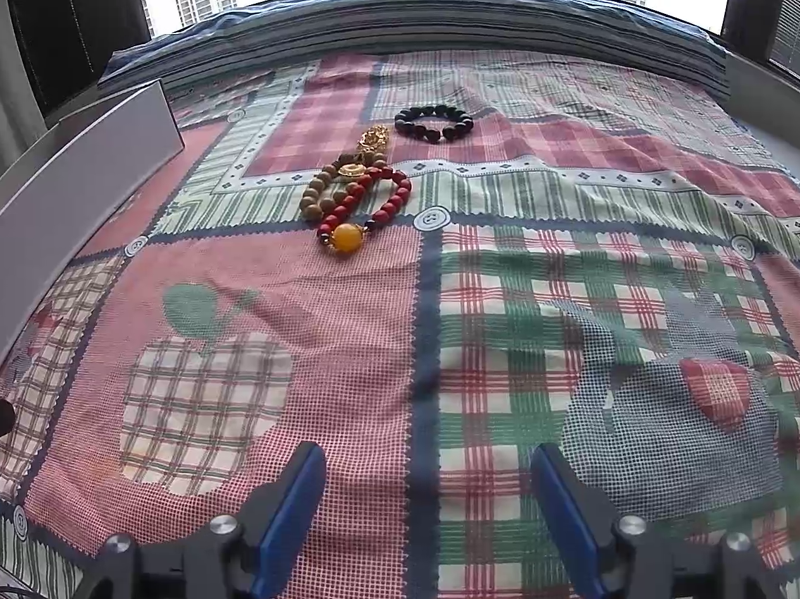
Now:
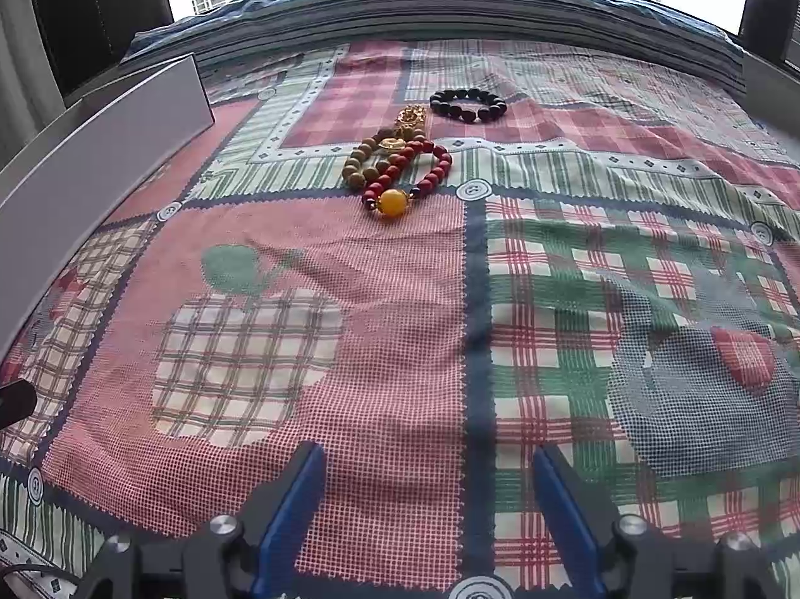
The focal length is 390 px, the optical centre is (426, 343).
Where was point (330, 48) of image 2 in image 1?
[302, 65]
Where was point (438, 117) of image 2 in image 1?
[402, 137]
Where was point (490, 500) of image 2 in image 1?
[434, 552]
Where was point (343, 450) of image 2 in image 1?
hidden
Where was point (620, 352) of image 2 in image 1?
[578, 393]
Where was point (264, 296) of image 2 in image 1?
[220, 339]
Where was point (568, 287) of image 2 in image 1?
[524, 324]
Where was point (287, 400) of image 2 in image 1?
[239, 450]
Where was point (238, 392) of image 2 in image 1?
[196, 439]
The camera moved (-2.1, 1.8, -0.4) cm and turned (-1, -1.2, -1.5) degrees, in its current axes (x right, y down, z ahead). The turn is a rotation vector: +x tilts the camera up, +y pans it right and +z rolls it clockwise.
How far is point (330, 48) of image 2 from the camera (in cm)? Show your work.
In image 1: (302, 65)
Lens distortion: too large to triangulate
Depth by eye ≈ 45.7 cm
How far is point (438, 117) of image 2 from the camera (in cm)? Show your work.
In image 1: (402, 137)
Lens distortion: too large to triangulate
Depth by eye ≈ 31.5 cm
